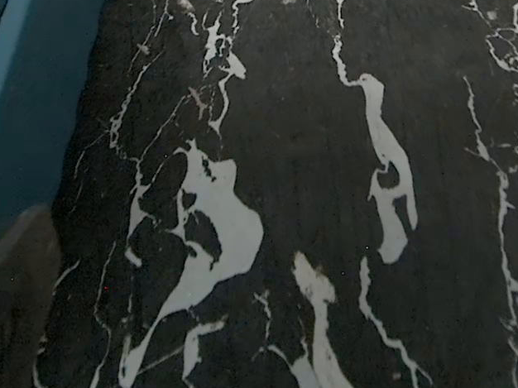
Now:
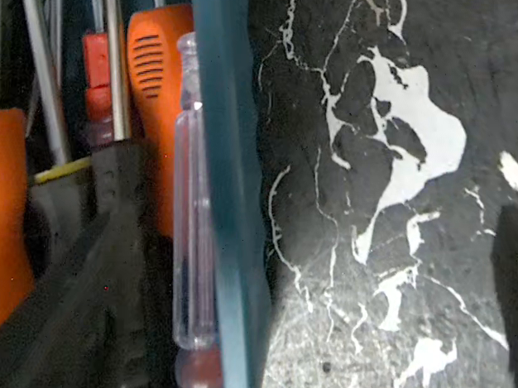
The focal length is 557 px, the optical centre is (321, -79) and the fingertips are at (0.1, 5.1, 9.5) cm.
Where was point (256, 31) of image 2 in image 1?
[88, 118]
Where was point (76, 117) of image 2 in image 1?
out of view
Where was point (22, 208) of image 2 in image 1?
out of view
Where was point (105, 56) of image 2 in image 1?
out of view
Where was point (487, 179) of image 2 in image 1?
[279, 282]
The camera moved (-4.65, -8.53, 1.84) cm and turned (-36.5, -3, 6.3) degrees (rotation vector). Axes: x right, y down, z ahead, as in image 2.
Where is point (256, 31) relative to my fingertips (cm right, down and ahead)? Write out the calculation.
Same point in image 1: (88, 118)
Lens distortion: small
Without the rotation = (88, 118) rotated by (36.5, 3, -6.3) degrees = (130, -227)
Parallax in y = -227 - 31 = -258 px
Pixels from centre = -227 - (-79) = -148 px
Depth = (focal length · move down - pixels from centre · move ahead) / parallax = (557 · (-8.53) - (-148) · 1.84) / (-258) = (-4751.21 - (-272.32)) / (-258) = -4478.89 / (-258) = 17.4 cm
Right of the camera ≈ -2.0 cm
Down from the camera ≈ 3.2 cm
From the fingertips = (right, down, depth) - fingertips = (-2.0, 3.2, 17.4) - (0.1, 5.1, 9.5) = (-2.1, -1.9, 7.9) cm
Between the fingers? no
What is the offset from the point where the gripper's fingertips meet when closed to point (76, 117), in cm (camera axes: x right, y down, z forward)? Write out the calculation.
Same point in image 1: out of view, so can't triangulate
Depth by eye ≈ 16.6 cm
Right of the camera ≈ -7.3 cm
Down from the camera ≈ 5.5 cm
From the fingertips = (right, down, depth) - fingertips = (-7.3, 5.5, 16.6) - (0.1, 5.1, 9.5) = (-7.4, 0.4, 7.1) cm
Between the fingers? no
